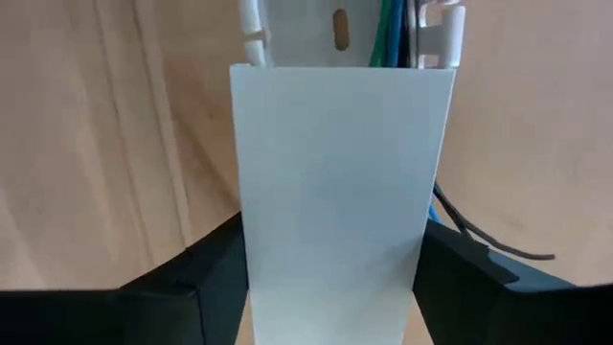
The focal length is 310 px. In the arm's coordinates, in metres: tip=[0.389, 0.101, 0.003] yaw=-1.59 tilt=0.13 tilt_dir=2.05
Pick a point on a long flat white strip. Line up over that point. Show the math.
Long flat white strip: at (334, 207)
Spot straight below the gripper: (335, 225)
Offset right in the picture ≈ 0.000 m
Offset up in the picture ≈ 0.021 m
Picture right, in the arm's axes = (cos(yaw), sin(yaw)) = (cos(-1.59), sin(-1.59)) = (-0.019, -1.000)
Picture up, in the arm's axes = (-sin(yaw), cos(yaw)) = (1.000, -0.019)
Move = offset right × picture right + offset up × picture up = 0.000 × (-0.019, -1.000) + 0.021 × (1.000, -0.019) = (0.021, 0.000) m
Goal = tip + move = (0.389, 0.101) + (0.021, 0.000) = (0.410, 0.101) m
Length of the move = √(0.021² + 0.000²) = 0.021 m
Lined up before moving (within 0.02 m)? 0.021 ≥ 0.02, so no
